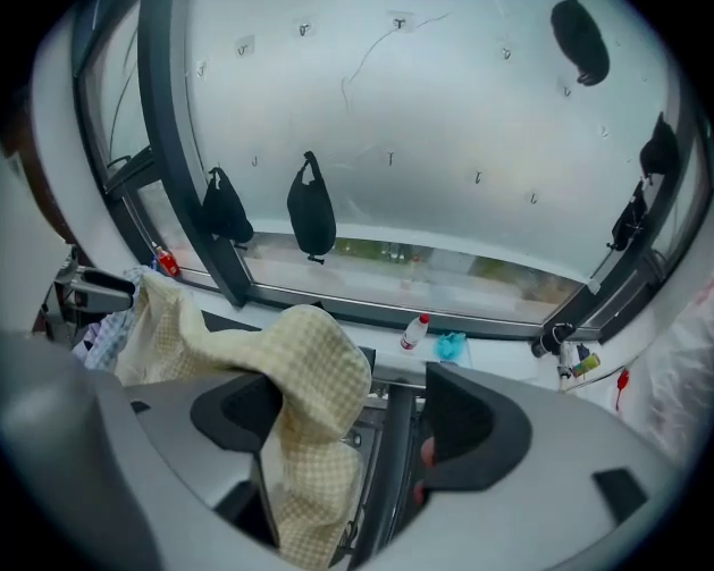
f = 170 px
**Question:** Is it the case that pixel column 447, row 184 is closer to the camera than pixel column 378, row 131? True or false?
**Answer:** False.

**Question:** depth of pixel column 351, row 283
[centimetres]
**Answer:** ~68.3cm.

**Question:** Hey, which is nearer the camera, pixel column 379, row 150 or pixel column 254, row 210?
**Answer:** Pixel column 379, row 150.

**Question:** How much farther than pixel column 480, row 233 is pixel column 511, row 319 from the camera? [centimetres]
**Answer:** ~28.8cm.

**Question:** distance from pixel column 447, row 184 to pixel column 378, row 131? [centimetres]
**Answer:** ~19.9cm.

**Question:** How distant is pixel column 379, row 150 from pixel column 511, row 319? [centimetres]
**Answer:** ~95.7cm.

